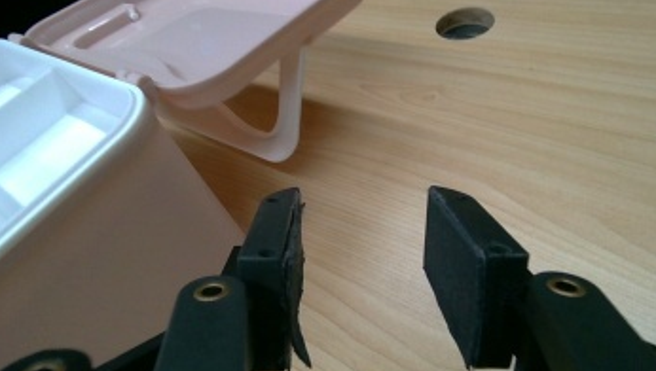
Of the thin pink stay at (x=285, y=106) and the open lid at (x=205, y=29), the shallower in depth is the thin pink stay.
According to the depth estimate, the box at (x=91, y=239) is 0.169 m from the camera.
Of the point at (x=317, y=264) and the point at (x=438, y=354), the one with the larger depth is the point at (x=317, y=264).
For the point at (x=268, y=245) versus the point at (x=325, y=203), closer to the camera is the point at (x=268, y=245).
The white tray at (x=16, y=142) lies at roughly 0.227 m from the camera.
